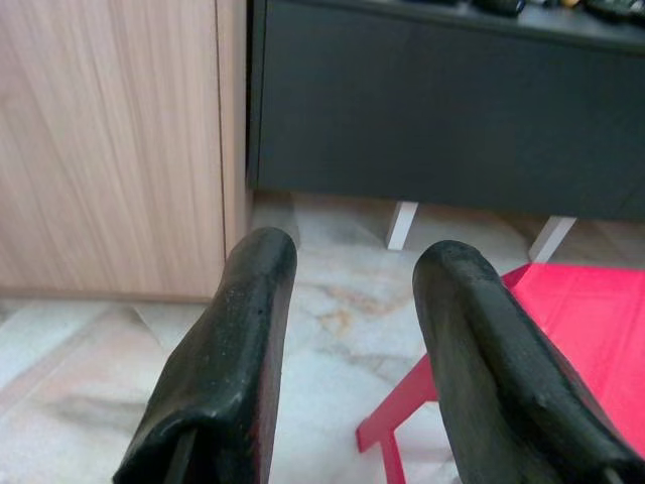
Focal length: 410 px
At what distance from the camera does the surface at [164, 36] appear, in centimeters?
The depth is 44.1 centimeters.
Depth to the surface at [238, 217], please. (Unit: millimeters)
Somewhere near 672 millimeters.
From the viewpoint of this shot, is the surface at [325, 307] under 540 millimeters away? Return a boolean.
false
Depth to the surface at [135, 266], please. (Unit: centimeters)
Somewhere near 68.3 centimeters.
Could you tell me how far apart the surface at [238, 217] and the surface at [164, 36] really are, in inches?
They're about 11.7 inches apart.
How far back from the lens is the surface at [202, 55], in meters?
It's about 0.457 meters away.
